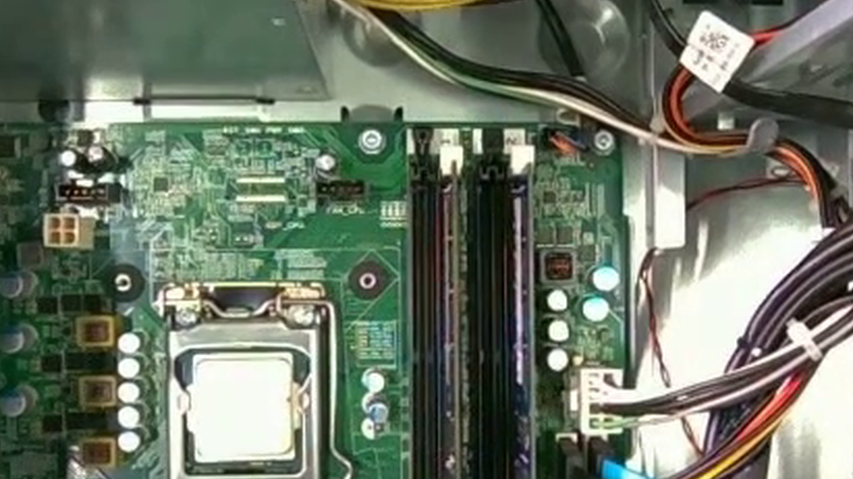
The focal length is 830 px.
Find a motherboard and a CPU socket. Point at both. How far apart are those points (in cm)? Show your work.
Motherboard: pixel (223, 380), depth ~ 24.9 cm
CPU socket: pixel (252, 345), depth ~ 25.1 cm
Offset across the image ~ 1.3 cm
Depth offset = 25.1 - 24.9 = 0.2 cm
Straight-line distance = sqrt(offset across the image**2 + depth offset**2) = sqrt(1.3**2 + 0.2**2) = 1.3 cm
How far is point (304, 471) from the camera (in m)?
0.250
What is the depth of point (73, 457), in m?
0.251
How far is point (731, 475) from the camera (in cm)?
21.2
